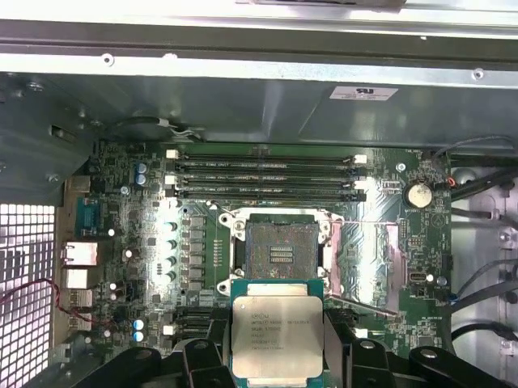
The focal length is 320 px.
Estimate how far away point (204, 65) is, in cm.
11.7
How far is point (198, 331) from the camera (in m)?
0.255
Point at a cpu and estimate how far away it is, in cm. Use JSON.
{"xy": [277, 329], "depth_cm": 14.5}
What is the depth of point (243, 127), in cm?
22.6
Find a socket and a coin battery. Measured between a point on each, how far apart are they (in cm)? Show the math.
Socket: at (277, 248), depth ≈ 26.1 cm
Coin battery: at (419, 194), depth ≈ 26.3 cm
Gap across the image ≈ 12.6 cm
Depth gap = 26.3 - 26.1 = 0.2 cm
Distance = √(gap across the image² + depth gap²) = √(12.6² + 0.2²) = 12.6 cm
